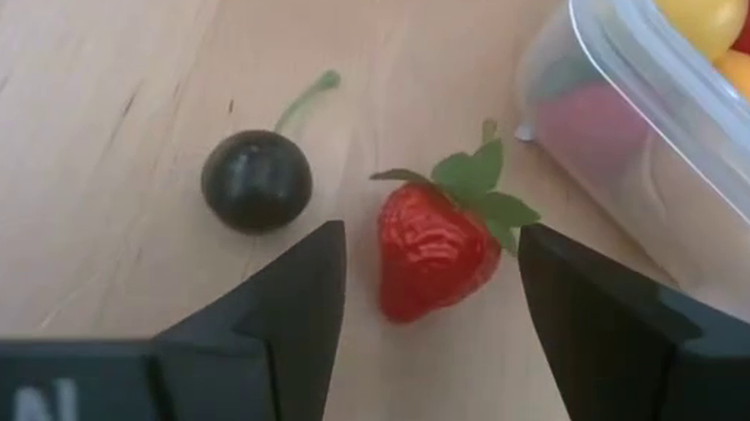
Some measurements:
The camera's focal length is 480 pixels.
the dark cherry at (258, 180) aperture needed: 2.4 cm
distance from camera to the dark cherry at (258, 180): 10.4 cm
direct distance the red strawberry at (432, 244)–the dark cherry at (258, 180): 4.2 cm
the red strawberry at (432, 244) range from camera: 11.1 cm
